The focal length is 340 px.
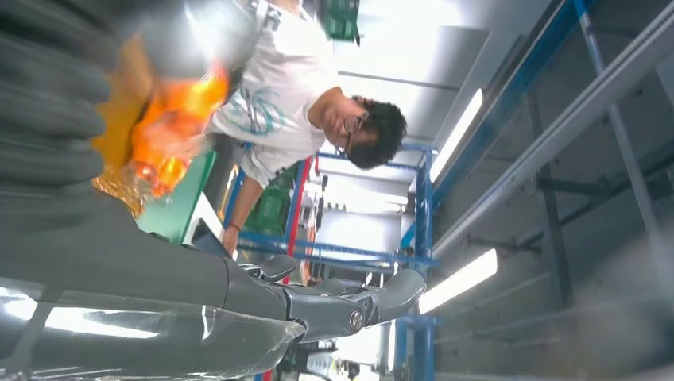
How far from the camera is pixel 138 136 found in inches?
21.63

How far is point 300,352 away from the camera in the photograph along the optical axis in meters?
3.047

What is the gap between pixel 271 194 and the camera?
98.05 inches

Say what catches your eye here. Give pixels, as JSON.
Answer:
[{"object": "person", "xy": [277, 87]}, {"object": "blurred orange bottle", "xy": [172, 126]}]

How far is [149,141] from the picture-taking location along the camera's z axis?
549 mm
